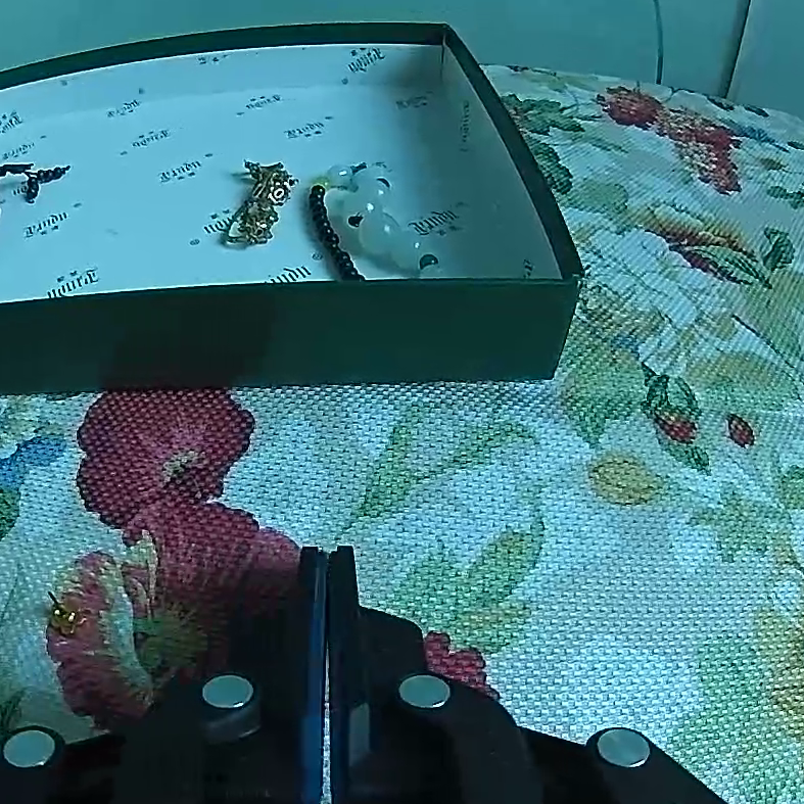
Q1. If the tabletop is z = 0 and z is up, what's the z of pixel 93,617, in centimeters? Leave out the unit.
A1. 0.0

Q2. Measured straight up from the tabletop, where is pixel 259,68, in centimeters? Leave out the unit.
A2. 1.6

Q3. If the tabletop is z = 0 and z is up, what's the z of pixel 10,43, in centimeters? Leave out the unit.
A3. 3.0

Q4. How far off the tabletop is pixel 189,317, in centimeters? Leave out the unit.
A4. 2.8

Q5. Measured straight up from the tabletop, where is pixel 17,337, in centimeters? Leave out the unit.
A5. 2.5

